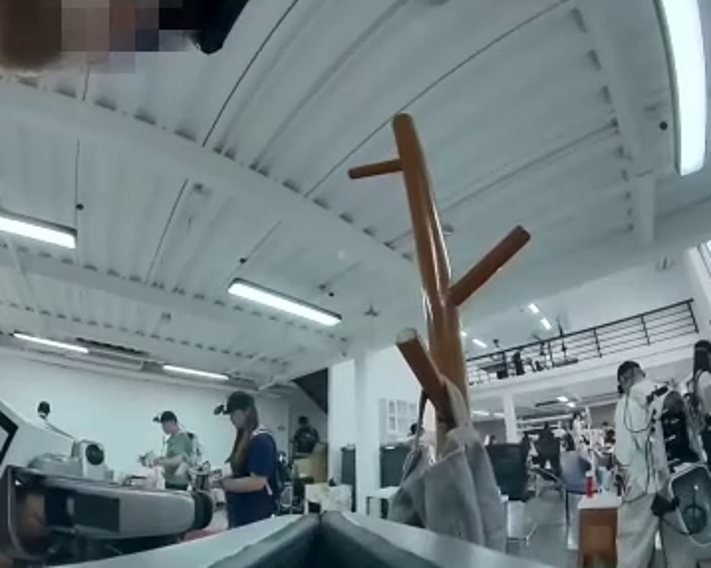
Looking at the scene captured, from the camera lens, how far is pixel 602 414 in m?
4.412

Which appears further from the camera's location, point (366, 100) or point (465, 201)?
point (465, 201)

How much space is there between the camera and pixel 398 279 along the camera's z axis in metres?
2.770

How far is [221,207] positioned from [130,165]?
2.287 ft

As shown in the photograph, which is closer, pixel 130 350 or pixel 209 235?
pixel 209 235

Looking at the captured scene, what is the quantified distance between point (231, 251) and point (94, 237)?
49.83 inches

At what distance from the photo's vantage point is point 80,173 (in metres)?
1.628

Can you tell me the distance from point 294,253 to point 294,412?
2.618m

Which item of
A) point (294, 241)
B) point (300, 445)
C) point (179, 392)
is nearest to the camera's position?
point (294, 241)

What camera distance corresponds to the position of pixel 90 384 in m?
3.434

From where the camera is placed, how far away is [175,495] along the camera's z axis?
4.49 inches

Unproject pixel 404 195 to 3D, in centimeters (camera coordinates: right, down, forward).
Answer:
(34.1, -62.6, 215.8)

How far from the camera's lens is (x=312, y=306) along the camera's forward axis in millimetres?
2756

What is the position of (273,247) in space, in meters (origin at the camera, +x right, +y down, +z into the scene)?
(-0.705, -0.333, 2.590)

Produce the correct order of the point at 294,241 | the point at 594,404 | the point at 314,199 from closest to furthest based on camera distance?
1. the point at 314,199
2. the point at 294,241
3. the point at 594,404

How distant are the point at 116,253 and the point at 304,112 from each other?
7.207ft

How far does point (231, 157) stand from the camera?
179.8 centimetres

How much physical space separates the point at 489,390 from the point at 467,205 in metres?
4.720

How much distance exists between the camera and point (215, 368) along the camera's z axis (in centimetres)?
406.8

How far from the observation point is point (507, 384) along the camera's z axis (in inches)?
214.56

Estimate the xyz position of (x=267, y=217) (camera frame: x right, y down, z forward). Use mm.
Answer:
(-664, -525, 2287)

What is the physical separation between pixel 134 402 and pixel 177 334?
1.326 meters

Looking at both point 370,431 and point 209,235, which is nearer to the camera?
point 209,235
